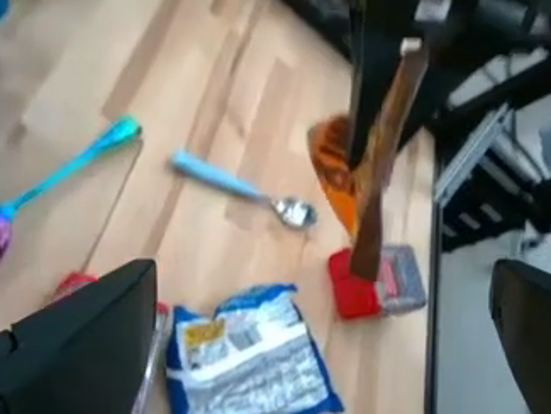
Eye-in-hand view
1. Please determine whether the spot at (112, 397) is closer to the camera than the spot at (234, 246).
yes
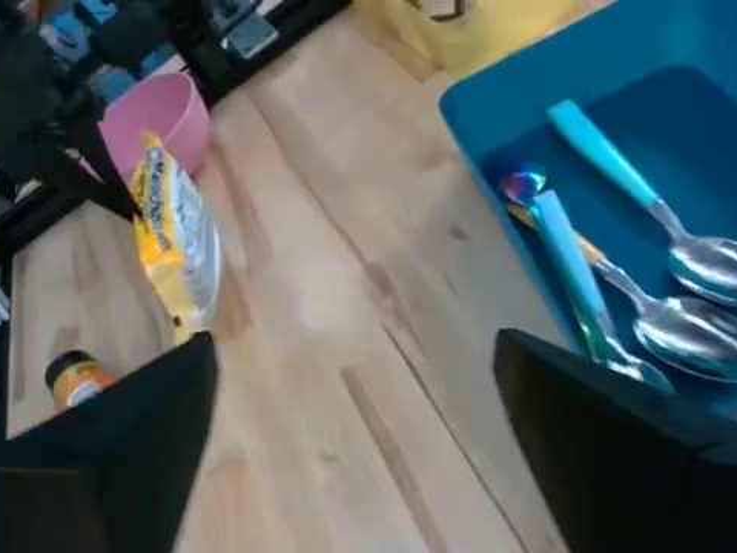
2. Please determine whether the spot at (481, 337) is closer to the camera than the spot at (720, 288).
no
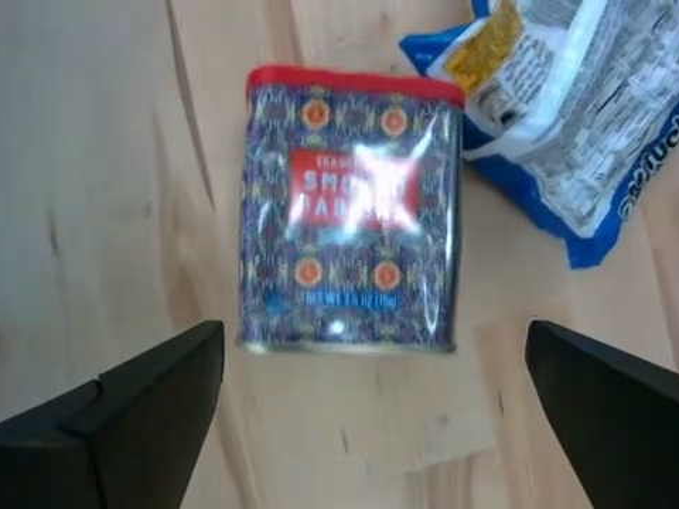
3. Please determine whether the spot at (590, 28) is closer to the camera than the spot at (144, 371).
no
